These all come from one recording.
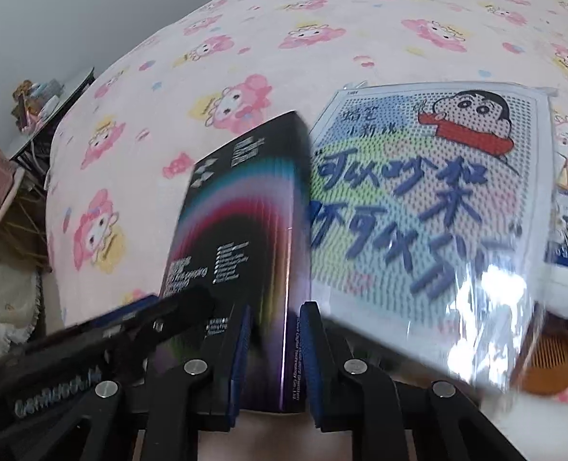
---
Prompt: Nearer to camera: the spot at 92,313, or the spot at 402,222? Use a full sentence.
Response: Of the spot at 402,222 and the spot at 92,313, the one nearer the lens is the spot at 402,222.

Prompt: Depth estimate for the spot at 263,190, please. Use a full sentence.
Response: Judging by eye, the spot at 263,190 is 162 mm from the camera.

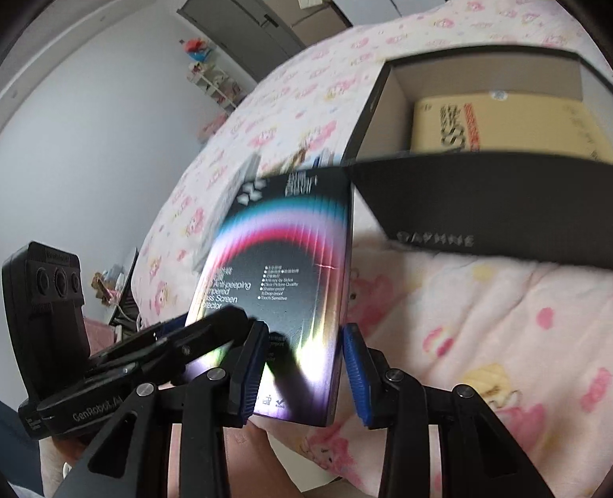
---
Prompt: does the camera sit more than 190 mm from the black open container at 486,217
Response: No

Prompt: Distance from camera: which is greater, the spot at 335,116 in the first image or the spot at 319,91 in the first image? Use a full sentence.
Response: Between the spot at 335,116 in the first image and the spot at 319,91 in the first image, the more distant from the lens is the spot at 319,91 in the first image.

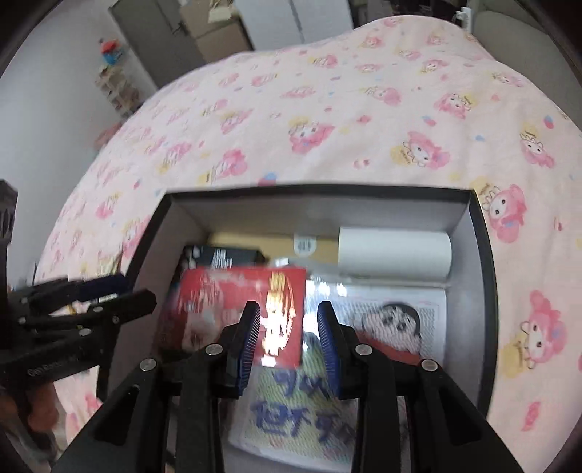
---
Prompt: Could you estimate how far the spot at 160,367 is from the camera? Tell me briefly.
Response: The spot at 160,367 is at a depth of 66 mm.

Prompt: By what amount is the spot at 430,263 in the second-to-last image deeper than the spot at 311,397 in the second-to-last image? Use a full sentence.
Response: The difference in camera distance, the spot at 430,263 in the second-to-last image minus the spot at 311,397 in the second-to-last image, is 96 mm.

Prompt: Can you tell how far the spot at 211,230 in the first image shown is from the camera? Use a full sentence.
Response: The camera sees the spot at 211,230 in the first image shown at a depth of 167 mm.

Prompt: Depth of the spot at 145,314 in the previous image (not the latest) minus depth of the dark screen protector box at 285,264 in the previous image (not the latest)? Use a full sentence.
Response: The extra depth of the spot at 145,314 in the previous image (not the latest) over the dark screen protector box at 285,264 in the previous image (not the latest) is 410 mm.

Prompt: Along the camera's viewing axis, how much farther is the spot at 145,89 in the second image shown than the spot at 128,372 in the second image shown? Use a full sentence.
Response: The depth of the spot at 145,89 in the second image shown minus the depth of the spot at 128,372 in the second image shown comes out to 1576 mm.

